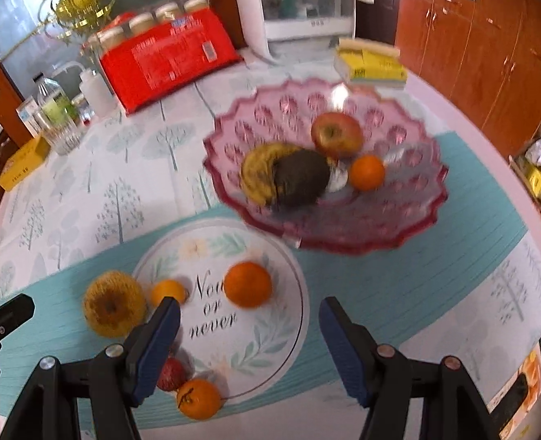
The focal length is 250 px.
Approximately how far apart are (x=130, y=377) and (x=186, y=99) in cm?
50.8

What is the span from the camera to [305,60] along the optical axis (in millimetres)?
508

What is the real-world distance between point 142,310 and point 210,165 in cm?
16.4

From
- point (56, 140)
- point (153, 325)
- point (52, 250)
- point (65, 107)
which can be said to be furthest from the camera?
point (65, 107)

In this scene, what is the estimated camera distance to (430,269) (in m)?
0.241

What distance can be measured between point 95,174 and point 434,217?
19.59 inches

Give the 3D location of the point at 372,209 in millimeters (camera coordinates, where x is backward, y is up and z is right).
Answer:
(-264, 13, 115)

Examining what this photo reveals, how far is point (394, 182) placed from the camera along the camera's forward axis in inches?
10.82

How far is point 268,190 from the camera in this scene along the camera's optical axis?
9.01 inches

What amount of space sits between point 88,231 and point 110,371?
33.0cm

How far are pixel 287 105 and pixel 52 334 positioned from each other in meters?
0.469

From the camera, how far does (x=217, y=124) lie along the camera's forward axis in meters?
0.283

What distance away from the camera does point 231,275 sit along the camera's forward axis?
0.719 feet

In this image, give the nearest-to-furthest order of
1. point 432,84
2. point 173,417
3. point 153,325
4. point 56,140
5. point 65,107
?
1. point 153,325
2. point 173,417
3. point 56,140
4. point 65,107
5. point 432,84

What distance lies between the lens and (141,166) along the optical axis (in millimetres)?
357

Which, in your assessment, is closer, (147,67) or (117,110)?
(147,67)

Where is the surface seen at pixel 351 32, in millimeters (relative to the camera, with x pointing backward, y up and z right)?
(-465, 460, 208)

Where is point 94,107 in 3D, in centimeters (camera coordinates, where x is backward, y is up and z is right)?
(-45.4, 28.7, -42.2)

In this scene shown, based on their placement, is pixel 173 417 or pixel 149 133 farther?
pixel 149 133

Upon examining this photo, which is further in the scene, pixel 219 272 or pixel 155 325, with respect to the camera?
pixel 219 272

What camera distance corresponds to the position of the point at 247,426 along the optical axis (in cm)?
17.3

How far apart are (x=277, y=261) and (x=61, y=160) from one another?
53.6 centimetres

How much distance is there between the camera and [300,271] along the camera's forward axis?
0.254 metres
